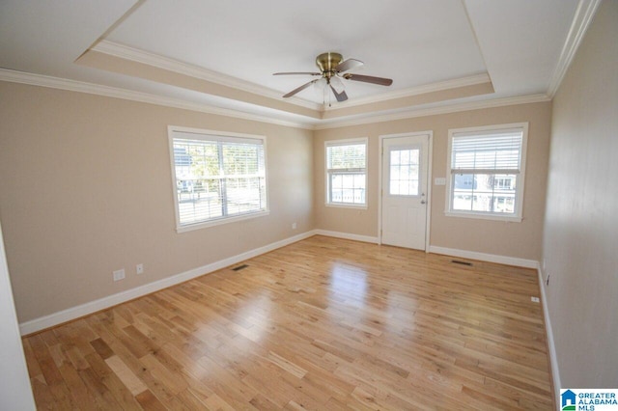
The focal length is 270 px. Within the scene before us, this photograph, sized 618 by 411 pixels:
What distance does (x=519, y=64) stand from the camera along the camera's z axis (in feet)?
8.76

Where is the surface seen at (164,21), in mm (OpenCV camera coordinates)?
(-1171, -1492, 2191)

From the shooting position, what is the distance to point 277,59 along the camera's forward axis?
2973mm

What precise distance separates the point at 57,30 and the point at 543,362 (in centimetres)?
438

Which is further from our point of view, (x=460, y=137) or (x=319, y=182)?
(x=319, y=182)

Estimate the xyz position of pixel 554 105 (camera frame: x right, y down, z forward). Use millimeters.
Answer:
(3057, -1243, 3361)

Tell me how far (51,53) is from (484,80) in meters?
4.70

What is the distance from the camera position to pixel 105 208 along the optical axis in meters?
3.09

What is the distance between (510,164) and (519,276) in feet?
5.36

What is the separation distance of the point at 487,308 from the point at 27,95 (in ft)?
16.9

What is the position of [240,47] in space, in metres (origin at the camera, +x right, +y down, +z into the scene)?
(-0.68, -1.57, 2.68)

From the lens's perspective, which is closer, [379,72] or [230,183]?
[379,72]

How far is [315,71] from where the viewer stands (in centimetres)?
339

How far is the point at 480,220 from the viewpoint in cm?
436

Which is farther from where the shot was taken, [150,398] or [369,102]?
[369,102]

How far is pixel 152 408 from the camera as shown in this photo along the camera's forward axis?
1.83m

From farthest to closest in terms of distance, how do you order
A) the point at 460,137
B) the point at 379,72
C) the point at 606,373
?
1. the point at 460,137
2. the point at 379,72
3. the point at 606,373

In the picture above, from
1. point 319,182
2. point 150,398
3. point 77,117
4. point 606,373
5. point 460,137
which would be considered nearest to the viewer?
point 606,373

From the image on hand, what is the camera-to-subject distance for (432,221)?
480cm

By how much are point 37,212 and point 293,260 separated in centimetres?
326

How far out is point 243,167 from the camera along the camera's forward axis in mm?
4645

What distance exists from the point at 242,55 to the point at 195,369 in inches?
118

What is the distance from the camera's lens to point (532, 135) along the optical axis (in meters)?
3.85
